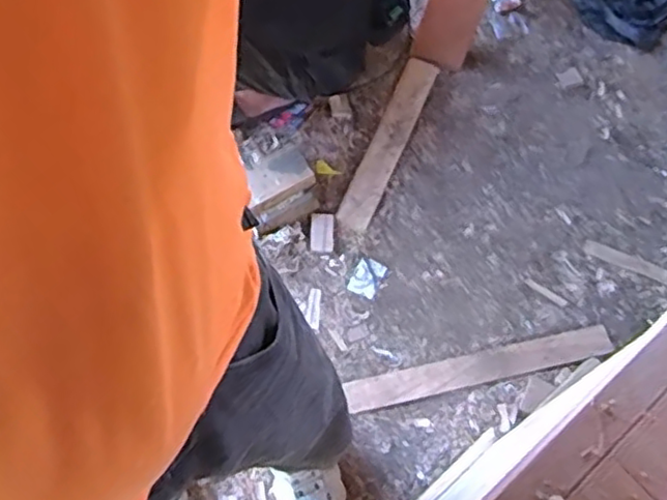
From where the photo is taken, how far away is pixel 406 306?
136.1cm

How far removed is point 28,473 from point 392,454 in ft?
3.55

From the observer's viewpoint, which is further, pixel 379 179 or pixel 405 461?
pixel 379 179

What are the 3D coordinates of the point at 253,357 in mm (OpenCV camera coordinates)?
(-60, 80, 519)

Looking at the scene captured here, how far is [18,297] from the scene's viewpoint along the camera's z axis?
0.19m

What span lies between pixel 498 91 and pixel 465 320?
56.0 centimetres

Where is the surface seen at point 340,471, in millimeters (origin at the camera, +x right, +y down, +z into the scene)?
(12, 390, 1236)

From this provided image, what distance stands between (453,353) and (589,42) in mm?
860

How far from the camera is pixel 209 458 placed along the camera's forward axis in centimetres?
49.9

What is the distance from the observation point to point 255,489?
1212 millimetres

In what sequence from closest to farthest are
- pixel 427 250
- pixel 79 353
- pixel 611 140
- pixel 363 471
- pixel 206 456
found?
1. pixel 79 353
2. pixel 206 456
3. pixel 363 471
4. pixel 427 250
5. pixel 611 140

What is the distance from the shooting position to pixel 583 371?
4.294 ft

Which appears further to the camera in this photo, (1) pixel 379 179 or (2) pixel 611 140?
(2) pixel 611 140

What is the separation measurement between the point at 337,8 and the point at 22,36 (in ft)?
3.82

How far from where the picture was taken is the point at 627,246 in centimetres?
147.3

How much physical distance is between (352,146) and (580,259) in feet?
1.74

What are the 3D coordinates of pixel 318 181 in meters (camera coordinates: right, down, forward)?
(-0.031, -0.139, 1.407)

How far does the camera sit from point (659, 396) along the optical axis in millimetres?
304

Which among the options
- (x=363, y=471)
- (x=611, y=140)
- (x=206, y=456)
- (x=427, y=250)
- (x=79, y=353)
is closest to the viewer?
(x=79, y=353)

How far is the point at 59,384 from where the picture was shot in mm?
235

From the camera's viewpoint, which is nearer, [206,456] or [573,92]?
[206,456]

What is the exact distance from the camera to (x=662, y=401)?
11.93 inches

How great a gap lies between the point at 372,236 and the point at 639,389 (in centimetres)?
110.4
